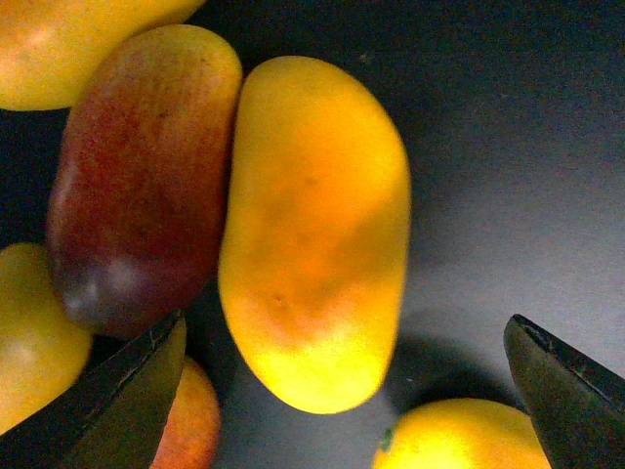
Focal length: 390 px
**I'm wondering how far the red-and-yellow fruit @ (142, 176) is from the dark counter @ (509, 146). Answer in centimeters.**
13.1 centimeters

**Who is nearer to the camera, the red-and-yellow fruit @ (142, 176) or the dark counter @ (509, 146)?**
The red-and-yellow fruit

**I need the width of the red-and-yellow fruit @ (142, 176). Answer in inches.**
2.2 inches

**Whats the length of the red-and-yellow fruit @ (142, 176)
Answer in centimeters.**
10.7 centimeters

